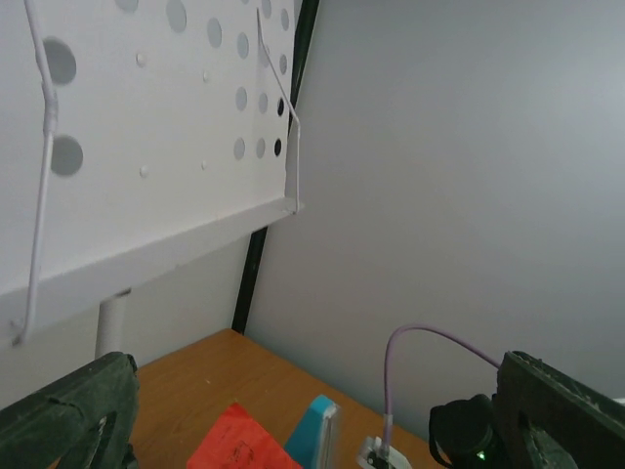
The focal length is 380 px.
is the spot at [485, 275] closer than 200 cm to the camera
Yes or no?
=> yes
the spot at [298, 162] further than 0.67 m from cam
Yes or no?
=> yes
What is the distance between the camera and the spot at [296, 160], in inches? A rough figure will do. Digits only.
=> 38
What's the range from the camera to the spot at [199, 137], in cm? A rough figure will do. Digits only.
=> 28
